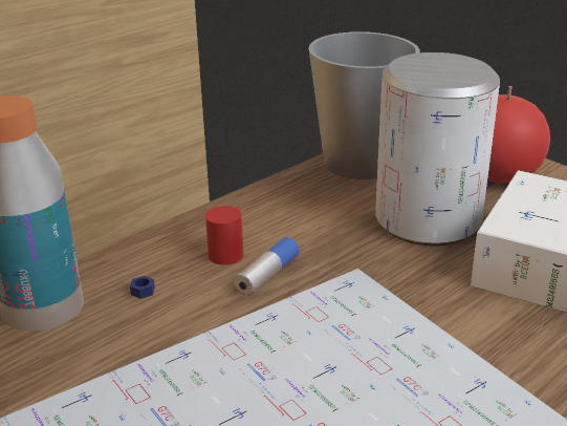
1. I need to know: is pixel 213,162 over 78 inches from the camera? Return a boolean.
true
2. Range to the can at pixel 435,146?
19.2 inches
3. Distance of the nut at pixel 142,286 from the lens?
19.0 inches
4. Depth to the battery at pixel 266,265, please.
19.3 inches
5. Find the depth of pixel 493,78.
19.3 inches
